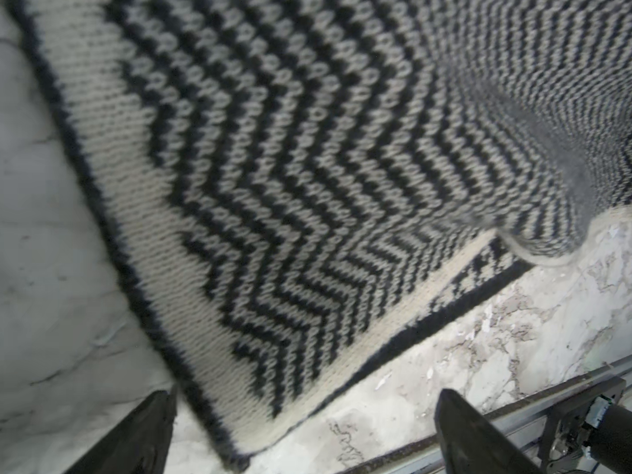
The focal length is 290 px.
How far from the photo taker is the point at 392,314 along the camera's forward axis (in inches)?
5.82

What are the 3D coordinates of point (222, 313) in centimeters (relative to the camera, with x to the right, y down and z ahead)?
(-3.5, 2.6, 10.5)

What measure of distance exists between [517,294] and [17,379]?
29.1 centimetres

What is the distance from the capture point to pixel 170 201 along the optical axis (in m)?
0.087

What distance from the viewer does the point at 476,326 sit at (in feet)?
0.698

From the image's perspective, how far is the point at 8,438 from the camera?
8.0 cm

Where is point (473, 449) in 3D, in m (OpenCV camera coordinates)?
(0.038, 0.049, 0.074)

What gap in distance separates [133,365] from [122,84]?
0.083 metres

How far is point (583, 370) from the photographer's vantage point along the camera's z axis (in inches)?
13.77

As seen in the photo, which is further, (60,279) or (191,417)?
(191,417)

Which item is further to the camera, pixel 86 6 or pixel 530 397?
pixel 530 397

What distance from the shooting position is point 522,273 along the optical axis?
0.221 meters

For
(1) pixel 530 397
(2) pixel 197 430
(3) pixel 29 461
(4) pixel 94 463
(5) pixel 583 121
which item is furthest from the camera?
(1) pixel 530 397

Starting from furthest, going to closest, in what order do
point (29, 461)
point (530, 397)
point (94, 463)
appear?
1. point (530, 397)
2. point (29, 461)
3. point (94, 463)

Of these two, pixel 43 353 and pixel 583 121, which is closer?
pixel 43 353

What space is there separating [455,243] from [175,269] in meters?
0.140

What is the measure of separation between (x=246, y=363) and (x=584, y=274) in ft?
1.135

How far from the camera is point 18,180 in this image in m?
0.073

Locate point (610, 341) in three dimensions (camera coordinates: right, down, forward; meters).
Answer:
(0.368, 0.123, 0.387)

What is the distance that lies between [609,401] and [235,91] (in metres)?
0.486

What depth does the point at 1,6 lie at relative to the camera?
0.065m

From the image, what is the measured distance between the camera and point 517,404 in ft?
0.873
